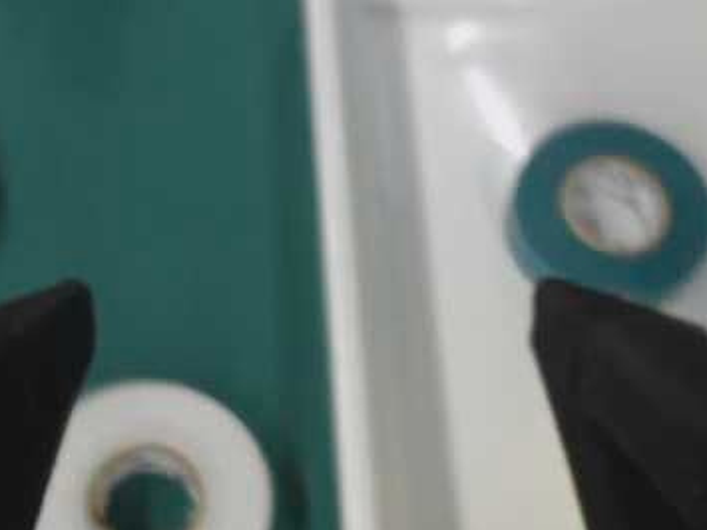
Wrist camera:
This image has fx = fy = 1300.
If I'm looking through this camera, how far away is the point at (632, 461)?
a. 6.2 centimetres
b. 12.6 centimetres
b. 12.6 centimetres

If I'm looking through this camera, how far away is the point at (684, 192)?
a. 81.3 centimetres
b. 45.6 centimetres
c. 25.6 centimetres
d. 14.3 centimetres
b. 45.6 centimetres

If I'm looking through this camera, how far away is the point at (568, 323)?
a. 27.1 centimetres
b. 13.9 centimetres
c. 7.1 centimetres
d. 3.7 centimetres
b. 13.9 centimetres

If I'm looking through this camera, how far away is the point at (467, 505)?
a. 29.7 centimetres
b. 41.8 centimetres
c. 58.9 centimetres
b. 41.8 centimetres

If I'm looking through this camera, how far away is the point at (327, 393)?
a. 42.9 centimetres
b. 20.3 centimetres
a. 42.9 centimetres

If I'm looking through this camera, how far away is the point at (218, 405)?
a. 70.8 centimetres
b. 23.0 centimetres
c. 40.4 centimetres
c. 40.4 centimetres

